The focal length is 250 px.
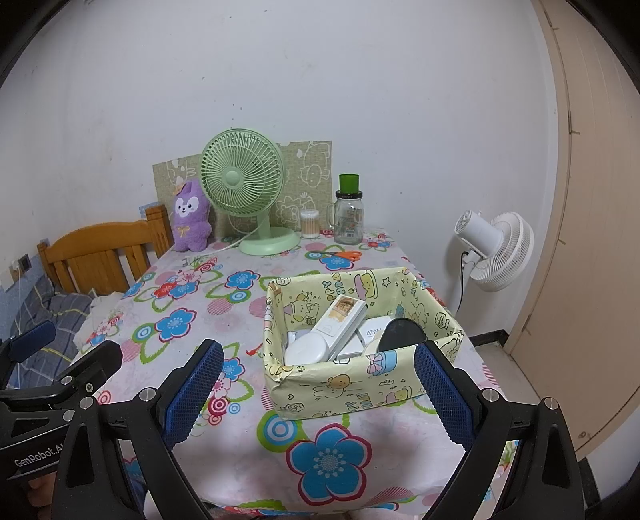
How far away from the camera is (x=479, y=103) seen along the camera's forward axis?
22.55 inches

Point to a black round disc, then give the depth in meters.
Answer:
(402, 334), 0.276 meters

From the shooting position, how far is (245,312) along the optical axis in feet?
1.378

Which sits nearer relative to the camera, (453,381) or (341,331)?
(453,381)

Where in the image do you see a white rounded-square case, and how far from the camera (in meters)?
[306, 350], 0.259 meters

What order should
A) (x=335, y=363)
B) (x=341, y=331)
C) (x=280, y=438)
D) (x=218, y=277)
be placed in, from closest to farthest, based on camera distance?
1. (x=335, y=363)
2. (x=280, y=438)
3. (x=341, y=331)
4. (x=218, y=277)

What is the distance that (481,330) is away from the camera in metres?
1.130

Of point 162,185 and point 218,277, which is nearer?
point 218,277

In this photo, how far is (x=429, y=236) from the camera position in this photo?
2.682 feet

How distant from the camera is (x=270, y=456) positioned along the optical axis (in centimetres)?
20.0

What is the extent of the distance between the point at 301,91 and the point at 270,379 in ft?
2.397

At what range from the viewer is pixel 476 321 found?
109.0 cm

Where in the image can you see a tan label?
[340, 322]

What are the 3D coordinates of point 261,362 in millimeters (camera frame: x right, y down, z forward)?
(-78, 122, 319)

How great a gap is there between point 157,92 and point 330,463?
998 millimetres

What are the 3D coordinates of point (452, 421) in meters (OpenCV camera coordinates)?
(0.047, 0.052, 0.066)

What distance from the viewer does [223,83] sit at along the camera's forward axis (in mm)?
537

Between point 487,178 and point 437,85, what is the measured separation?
15.27 inches

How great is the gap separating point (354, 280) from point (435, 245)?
642 millimetres

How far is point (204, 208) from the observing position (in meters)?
0.660
